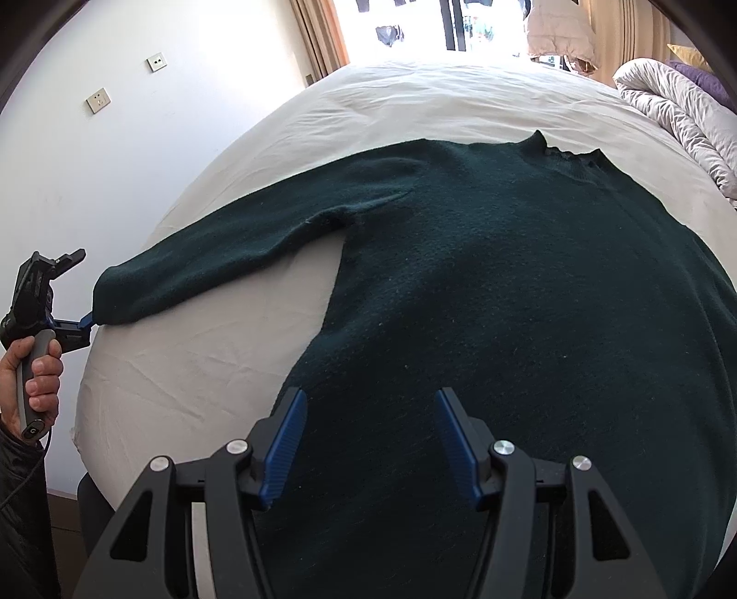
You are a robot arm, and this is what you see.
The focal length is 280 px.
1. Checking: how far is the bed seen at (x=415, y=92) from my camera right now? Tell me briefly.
Depth: 44.4 cm.
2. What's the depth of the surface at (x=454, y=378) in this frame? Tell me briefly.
15.0 cm.
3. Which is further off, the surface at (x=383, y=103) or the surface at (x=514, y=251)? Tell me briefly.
It's the surface at (x=383, y=103).
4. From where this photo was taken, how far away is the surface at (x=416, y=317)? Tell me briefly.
16.7 cm or so.
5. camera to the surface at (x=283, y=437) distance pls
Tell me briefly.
Roughly 8.8 cm from the viewpoint.
